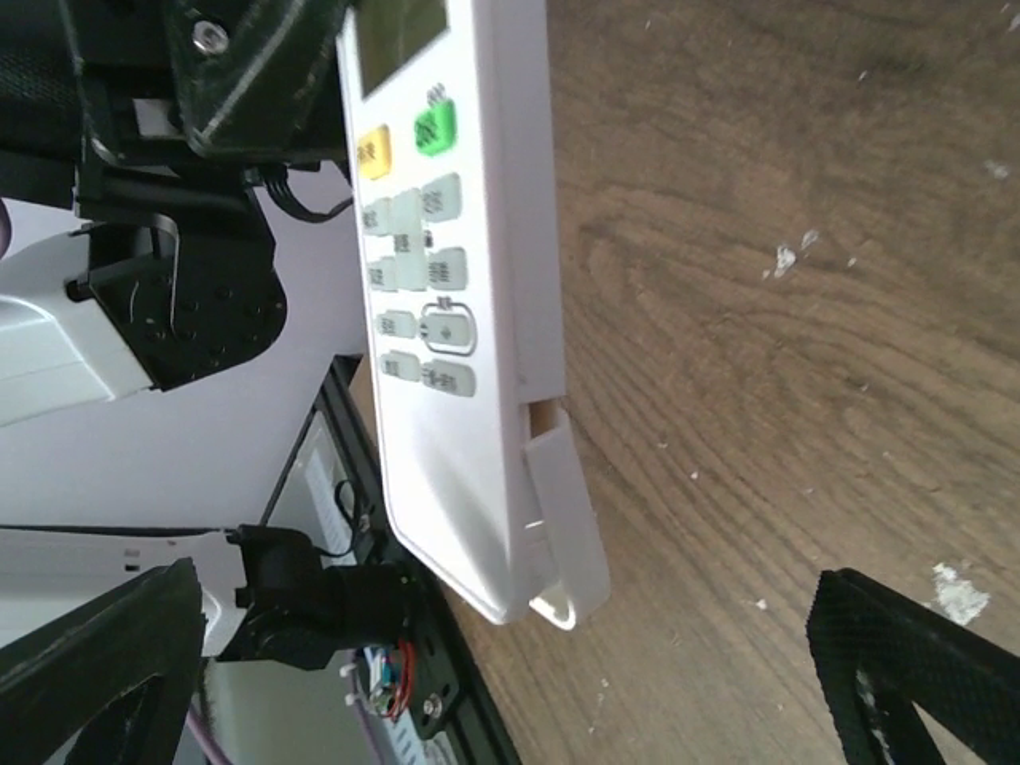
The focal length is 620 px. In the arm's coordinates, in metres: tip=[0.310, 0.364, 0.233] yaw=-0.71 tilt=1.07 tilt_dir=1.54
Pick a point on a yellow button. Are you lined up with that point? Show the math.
Yellow button: pixel (373, 144)
Where the gripper would land, going straight down: (517, 606)
Error right in the picture ~ -0.009 m
Error up in the picture ~ 0.078 m
Picture right, in the arm's axes = (cos(yaw), sin(yaw)) = (cos(-0.71), sin(-0.71)) = (0.758, -0.652)
Picture up, in the arm's axes = (-sin(yaw), cos(yaw)) = (0.652, 0.758)
Move = error right * picture right + error up * picture up = -0.009 * (0.758, -0.652) + 0.078 * (0.652, 0.758) = (0.044, 0.065) m
New position = tip + move = (0.310, 0.364) + (0.044, 0.065) = (0.354, 0.429) m
Length of the move = sqrt(0.044**2 + 0.065**2) = 0.078 m
Lined up (within 0.02 m)? 0.078 >= 0.02, so no
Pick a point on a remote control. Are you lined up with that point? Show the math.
Remote control: pixel (448, 107)
Where the gripper would land, going straight down: (517, 606)
Error right in the picture ~ 0.018 m (as if seen from straight overhead; perspective puts the point's pixel left of the landing spot)
Error up in the picture ~ 0.067 m
Picture right, in the arm's axes = (cos(yaw), sin(yaw)) = (cos(-0.71), sin(-0.71)) = (0.758, -0.652)
Picture up, in the arm's axes = (-sin(yaw), cos(yaw)) = (0.652, 0.758)
Move = error right * picture right + error up * picture up = 0.018 * (0.758, -0.652) + 0.067 * (0.652, 0.758) = (0.057, 0.039) m
New position = tip + move = (0.310, 0.364) + (0.057, 0.039) = (0.367, 0.403) m
Length of the move = sqrt(0.057**2 + 0.039**2) = 0.069 m
Lined up (within 0.02 m)? 0.069 >= 0.02, so no
